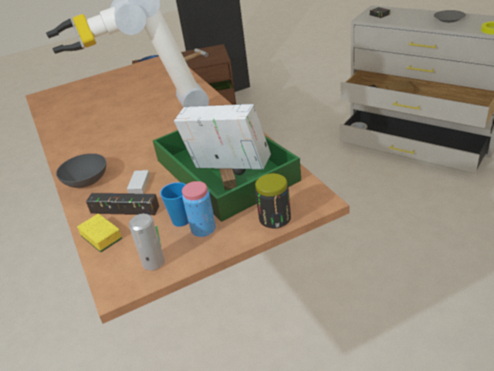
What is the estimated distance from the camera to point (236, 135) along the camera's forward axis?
50.08 inches

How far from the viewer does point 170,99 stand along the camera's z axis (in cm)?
188.0

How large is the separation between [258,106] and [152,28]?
2.14 metres

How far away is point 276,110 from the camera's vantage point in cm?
348.8

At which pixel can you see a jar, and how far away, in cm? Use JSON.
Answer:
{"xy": [272, 201], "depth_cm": 117.2}

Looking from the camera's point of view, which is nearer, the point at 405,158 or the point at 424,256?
the point at 424,256

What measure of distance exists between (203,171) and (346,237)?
1150mm

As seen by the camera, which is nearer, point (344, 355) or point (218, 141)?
point (218, 141)

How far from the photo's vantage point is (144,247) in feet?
3.66

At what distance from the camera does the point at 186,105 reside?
5.322ft

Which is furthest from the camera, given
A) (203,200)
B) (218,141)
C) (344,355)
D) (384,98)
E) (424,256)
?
(384,98)

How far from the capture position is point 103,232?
124.3cm

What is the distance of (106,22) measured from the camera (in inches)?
55.41

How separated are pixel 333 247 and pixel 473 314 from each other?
0.66m

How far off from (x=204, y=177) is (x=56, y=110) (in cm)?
81.9

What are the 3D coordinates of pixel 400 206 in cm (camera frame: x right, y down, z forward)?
(77.4, 10.7, 253.1)

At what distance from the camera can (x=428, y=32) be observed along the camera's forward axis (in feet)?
8.49

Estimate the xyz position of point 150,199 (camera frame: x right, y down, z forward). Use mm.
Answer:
(-251, 37, 1311)
